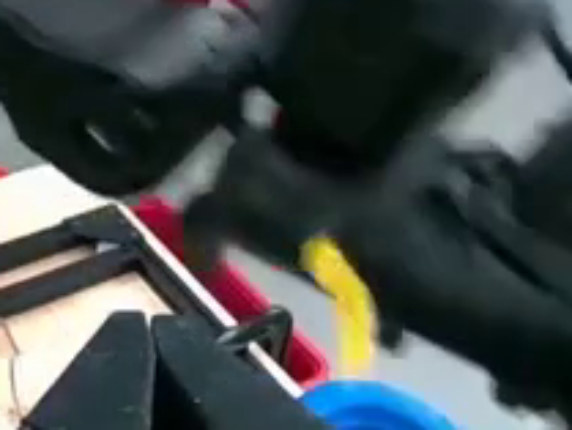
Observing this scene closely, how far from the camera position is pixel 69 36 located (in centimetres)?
31.2

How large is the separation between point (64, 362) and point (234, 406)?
2.278 ft

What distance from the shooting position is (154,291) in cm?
82.0

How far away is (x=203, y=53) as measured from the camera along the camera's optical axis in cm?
31.8

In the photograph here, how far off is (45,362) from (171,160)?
0.484 meters

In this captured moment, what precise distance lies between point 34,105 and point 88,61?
29 mm

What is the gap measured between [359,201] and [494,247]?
0.048 m

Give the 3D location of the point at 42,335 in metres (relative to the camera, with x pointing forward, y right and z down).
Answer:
(0.758, -0.213, 0.107)

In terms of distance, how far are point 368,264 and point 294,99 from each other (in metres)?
0.059

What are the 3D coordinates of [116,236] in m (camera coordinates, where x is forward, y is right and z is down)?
(0.849, -0.164, 0.021)

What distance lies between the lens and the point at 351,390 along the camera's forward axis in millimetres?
495

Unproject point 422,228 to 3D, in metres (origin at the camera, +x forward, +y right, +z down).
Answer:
(0.302, 0.042, 0.004)

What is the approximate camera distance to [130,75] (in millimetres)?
300

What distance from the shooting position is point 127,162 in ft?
1.009

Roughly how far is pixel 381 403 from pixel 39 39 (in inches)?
11.00

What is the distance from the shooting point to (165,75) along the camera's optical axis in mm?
302

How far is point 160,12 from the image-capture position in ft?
1.122

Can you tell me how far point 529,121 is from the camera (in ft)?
9.749
